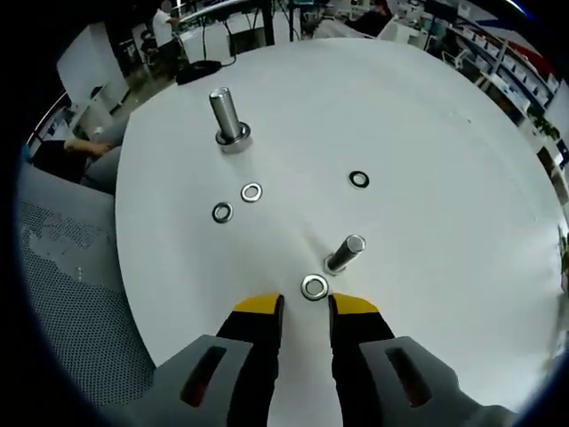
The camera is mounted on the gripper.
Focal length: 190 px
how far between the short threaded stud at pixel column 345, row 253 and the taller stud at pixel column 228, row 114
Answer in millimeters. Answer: The distance is about 146 mm.
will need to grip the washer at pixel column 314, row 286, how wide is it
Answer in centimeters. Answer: 2 cm or so.
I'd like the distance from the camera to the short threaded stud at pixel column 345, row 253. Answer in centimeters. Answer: It's about 8 cm away.
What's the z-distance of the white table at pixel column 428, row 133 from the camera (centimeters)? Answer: The white table at pixel column 428, row 133 sits about 20 cm away.
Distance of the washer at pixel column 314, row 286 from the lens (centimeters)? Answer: Somewhere near 13 cm.
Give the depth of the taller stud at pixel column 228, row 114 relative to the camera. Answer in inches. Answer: 6 in or so.
